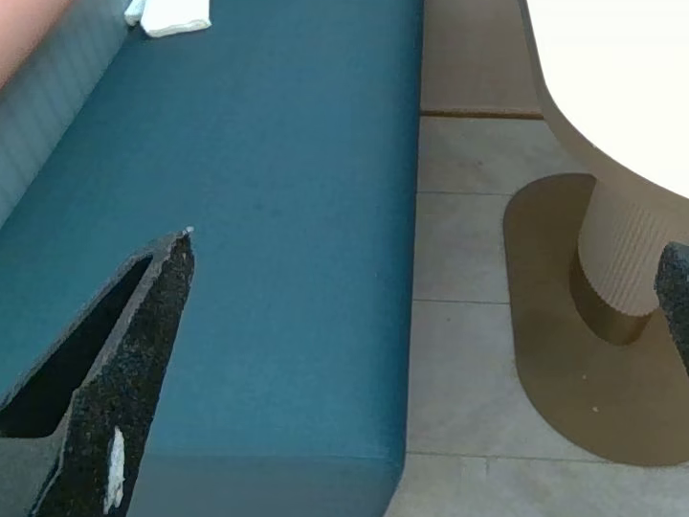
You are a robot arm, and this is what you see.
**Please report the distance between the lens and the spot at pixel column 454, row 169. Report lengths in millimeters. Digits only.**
1451

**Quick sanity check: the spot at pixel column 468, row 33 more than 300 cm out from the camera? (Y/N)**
N

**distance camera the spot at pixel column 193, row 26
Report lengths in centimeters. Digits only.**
110.0

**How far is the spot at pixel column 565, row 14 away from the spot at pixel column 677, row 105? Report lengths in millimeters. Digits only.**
139

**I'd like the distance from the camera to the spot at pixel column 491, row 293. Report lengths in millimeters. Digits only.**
1196

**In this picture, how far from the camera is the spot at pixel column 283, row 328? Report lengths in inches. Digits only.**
25.0

